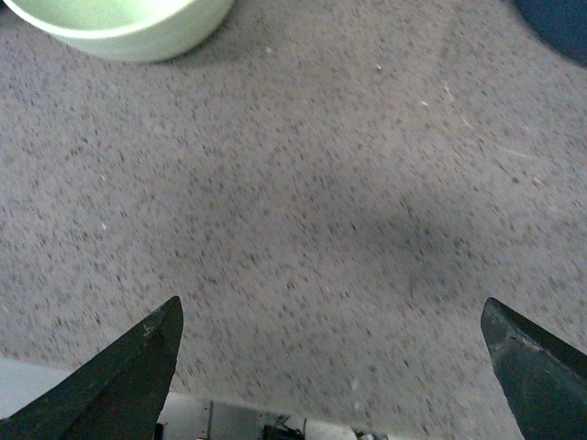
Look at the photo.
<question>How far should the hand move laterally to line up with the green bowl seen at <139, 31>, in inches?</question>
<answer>Estimate: 3.2 inches left.</answer>
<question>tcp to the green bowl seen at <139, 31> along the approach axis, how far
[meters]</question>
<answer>Roughly 0.115 meters ahead of the tips.</answer>
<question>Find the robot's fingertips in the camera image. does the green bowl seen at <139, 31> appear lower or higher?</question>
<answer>In the camera image, the green bowl seen at <139, 31> appears higher than the robot's fingertips.</answer>
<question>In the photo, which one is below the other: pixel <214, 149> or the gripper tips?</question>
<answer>The gripper tips appear below pixel <214, 149> in the photo.</answer>
